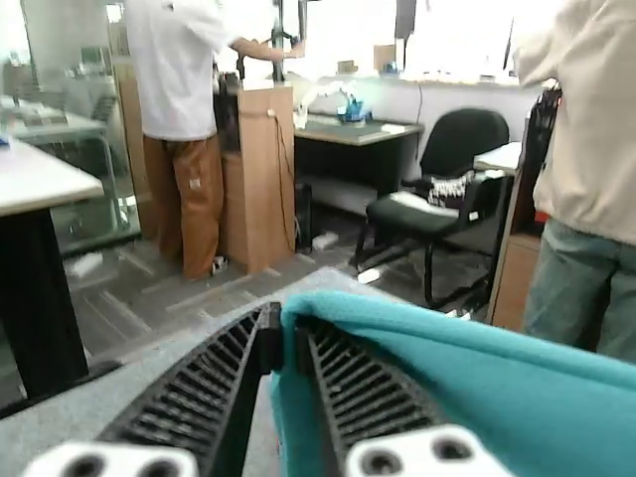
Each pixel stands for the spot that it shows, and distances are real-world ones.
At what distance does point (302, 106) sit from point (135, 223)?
128.3cm

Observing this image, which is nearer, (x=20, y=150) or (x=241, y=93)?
(x=20, y=150)

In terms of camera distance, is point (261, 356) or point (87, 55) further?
point (87, 55)

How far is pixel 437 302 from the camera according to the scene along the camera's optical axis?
208.1 cm

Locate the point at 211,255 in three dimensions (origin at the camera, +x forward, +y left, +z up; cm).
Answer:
(234.4, 50.2, -10.5)

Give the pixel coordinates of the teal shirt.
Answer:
(467, 389)

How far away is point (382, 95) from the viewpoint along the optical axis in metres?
2.617

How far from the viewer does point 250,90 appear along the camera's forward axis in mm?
2079

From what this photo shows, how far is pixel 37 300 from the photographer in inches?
55.66

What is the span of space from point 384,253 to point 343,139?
0.697m

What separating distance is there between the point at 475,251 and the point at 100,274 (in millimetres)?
1970

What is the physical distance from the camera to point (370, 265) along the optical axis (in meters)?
2.443

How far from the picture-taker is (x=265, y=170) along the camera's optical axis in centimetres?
228.2

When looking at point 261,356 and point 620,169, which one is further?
point 620,169

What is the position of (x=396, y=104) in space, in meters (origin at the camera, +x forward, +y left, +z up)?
(2.570, -0.498, 0.741)

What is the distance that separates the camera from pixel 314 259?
255.4 centimetres

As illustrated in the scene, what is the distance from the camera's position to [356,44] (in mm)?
2745

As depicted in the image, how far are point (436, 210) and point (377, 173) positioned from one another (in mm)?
693
